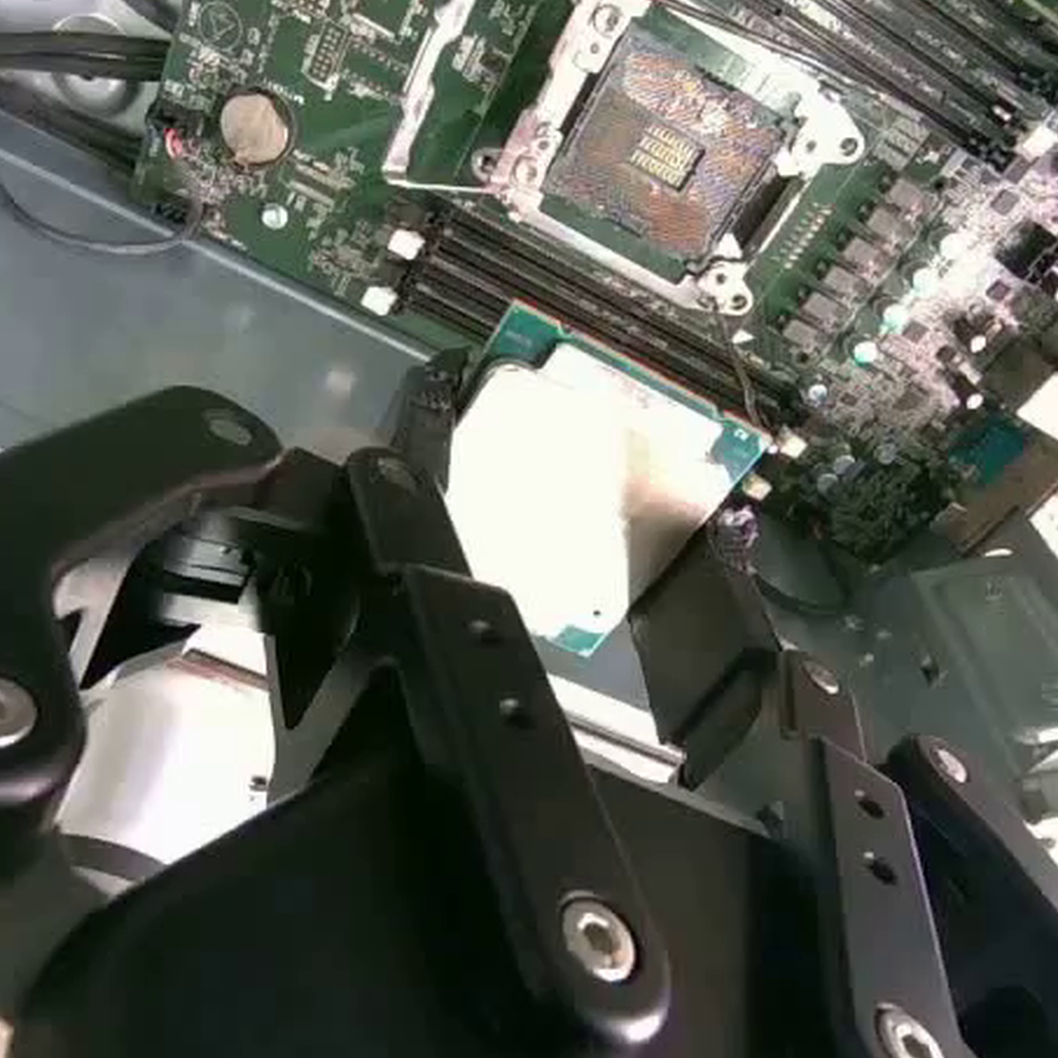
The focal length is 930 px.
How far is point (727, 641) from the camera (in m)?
0.136
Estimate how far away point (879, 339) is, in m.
0.312
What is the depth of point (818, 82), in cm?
26.6
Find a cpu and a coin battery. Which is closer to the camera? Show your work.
Cpu: at (606, 458), depth ~ 14.3 cm
Coin battery: at (248, 124), depth ~ 27.3 cm
Depths: 14.3 < 27.3
Closer to the camera: cpu
